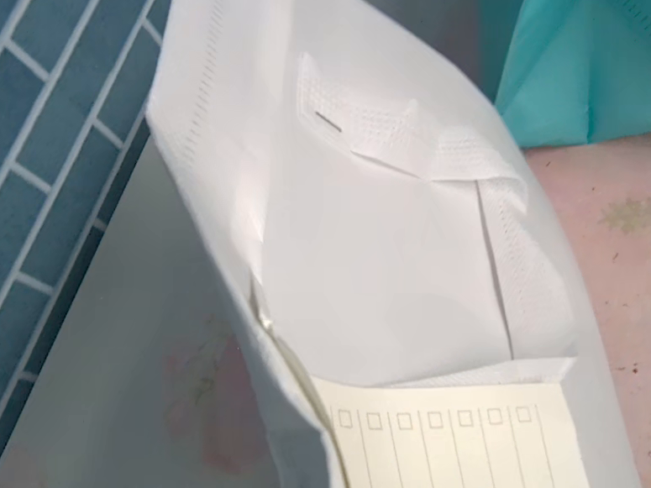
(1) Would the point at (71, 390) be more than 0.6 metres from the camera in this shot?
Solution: No
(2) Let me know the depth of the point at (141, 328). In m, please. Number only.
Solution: 0.429
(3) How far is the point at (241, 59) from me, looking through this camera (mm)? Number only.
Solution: 145
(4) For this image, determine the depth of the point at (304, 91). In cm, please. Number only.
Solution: 16.8
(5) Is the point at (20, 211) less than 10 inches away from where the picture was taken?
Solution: No
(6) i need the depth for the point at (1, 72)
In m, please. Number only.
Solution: 0.392
